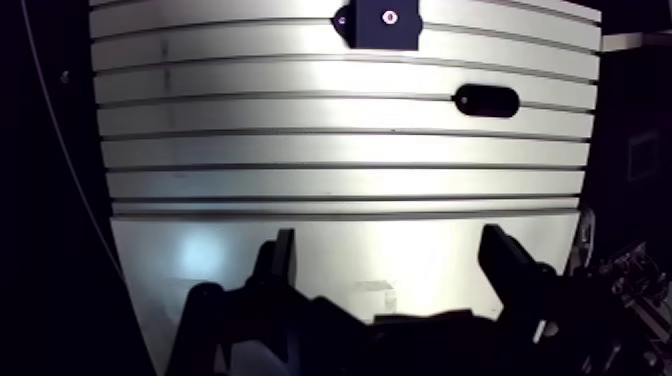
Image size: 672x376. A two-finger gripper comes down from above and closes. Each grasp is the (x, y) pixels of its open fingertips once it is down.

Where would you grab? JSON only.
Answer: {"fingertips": [[487, 73], [487, 129]]}

